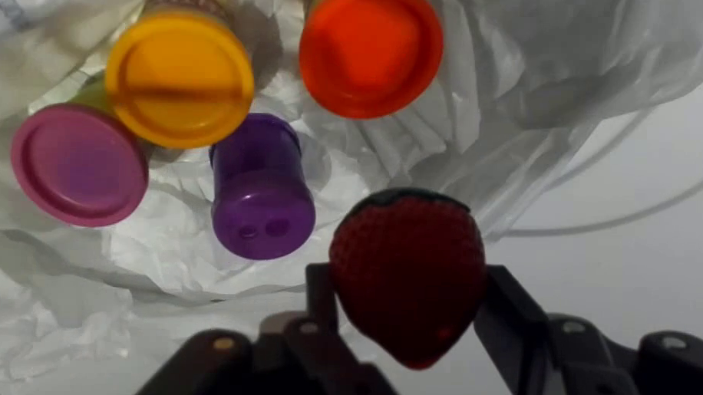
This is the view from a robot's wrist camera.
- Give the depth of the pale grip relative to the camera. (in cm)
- I can't see the pale grip here.
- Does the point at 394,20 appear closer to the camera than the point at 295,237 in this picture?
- Yes
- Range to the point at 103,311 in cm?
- 29.9 cm
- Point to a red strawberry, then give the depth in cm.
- 414,281, 15.4 cm
